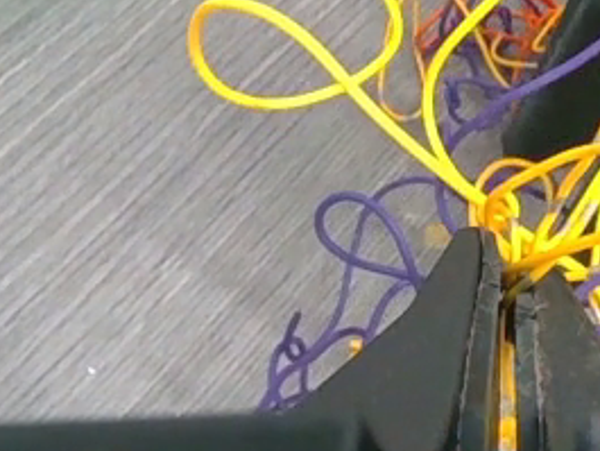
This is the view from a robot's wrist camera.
How far does the camera sit from the spot at pixel (16, 243) (cm)?
Answer:
29.4 cm
Tell me how far into the scene the spot at pixel (370, 320) sits, measured from the camera. I need it in cm.
Answer:
29.0 cm
Give me the range from the camera to the spot at pixel (118, 295). I need it in cm.
Answer:
29.0 cm
Can you see whether the spot at pixel (526, 248) or the spot at pixel (173, 409) is farther from the camera?
Answer:
the spot at pixel (173, 409)
How far off is the spot at pixel (279, 209) from whoever took this picture (cm)?
Answer:
30.2 cm
Estimate depth: the spot at pixel (121, 384). I need it in cm.
Answer:
28.1 cm
Please give distance of the spot at pixel (173, 409) from the spot at pixel (118, 295). I need it in cm.
Answer:
3.5 cm
